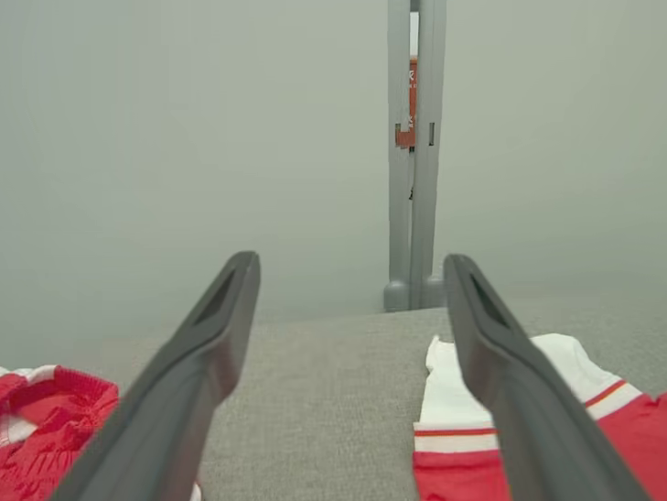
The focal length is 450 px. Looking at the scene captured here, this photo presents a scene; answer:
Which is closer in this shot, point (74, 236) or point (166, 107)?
point (166, 107)

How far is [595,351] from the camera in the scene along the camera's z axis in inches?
14.09

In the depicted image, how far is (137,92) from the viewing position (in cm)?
58.7

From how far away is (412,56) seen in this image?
62.4 cm

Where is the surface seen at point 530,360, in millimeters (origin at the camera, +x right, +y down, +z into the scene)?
(34, 19, 76)

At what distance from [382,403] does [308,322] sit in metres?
0.131

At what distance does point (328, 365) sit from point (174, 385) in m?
0.301

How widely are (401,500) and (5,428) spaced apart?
0.243 metres

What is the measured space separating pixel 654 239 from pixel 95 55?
0.937 m

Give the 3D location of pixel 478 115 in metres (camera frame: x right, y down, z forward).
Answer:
(0.218, -0.201, 0.658)

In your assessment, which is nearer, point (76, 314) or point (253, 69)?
point (253, 69)

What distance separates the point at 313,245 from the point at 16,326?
0.483 metres

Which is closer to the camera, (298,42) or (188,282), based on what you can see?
(298,42)

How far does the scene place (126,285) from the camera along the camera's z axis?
691 millimetres

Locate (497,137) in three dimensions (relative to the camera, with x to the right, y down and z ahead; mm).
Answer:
(252, -172, 675)

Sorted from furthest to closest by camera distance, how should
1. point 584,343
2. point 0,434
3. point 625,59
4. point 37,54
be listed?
point 625,59 → point 37,54 → point 584,343 → point 0,434

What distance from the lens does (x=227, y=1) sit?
0.559 meters

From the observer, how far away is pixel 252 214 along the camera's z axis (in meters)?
0.674

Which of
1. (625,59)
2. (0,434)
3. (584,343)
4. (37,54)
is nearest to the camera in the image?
(0,434)

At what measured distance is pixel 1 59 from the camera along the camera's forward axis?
0.550 metres

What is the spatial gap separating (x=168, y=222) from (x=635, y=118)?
0.741 m

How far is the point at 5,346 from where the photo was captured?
70.3 cm

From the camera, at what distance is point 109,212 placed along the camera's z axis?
2.112 ft
